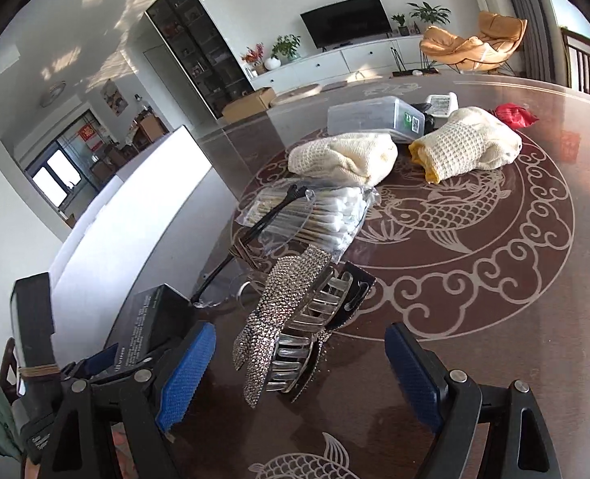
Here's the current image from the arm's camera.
From where this photo was taken, how far away is the spot at (143, 256)? Tell me briefly.
=> Looking through the camera, the spot at (143, 256) is about 31.9 cm away.
From where this photo was taken, how far away is the spot at (256, 163)? Tell me briefly.
=> Looking through the camera, the spot at (256, 163) is about 36.2 cm away.
From where this photo was taken, how far away is the spot at (163, 233)? Tell me briefly.
=> Looking through the camera, the spot at (163, 233) is about 35.6 cm away.
From where this photo was taken, how far away is the spot at (280, 236)? Tell me briefly.
=> Looking through the camera, the spot at (280, 236) is about 20.6 cm away.
